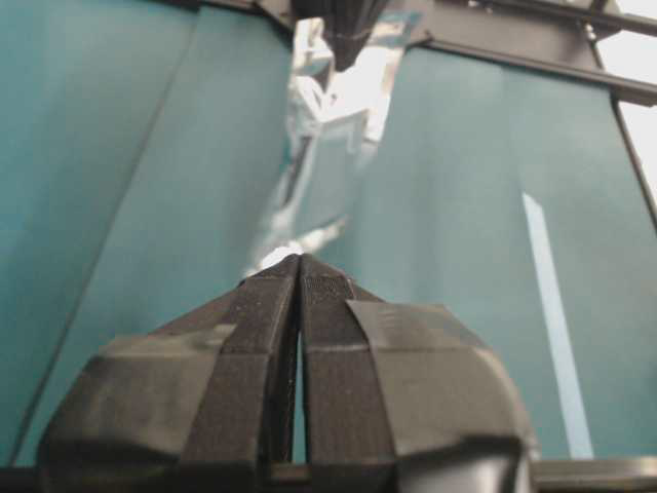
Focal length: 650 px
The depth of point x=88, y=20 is 62.0cm.
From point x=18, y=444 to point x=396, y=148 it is 36.5cm.
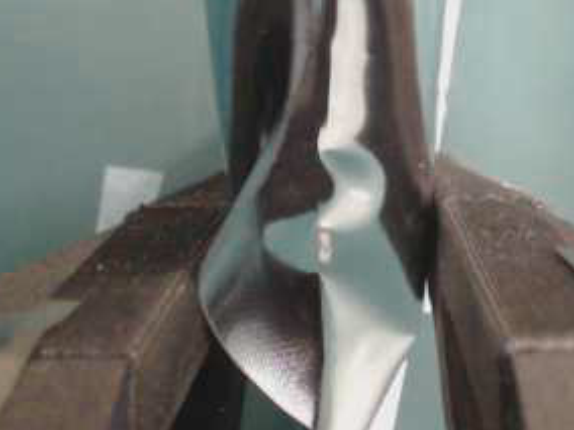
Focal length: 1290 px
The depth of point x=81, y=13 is 16.5cm.
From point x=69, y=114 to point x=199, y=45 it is 1.9cm.
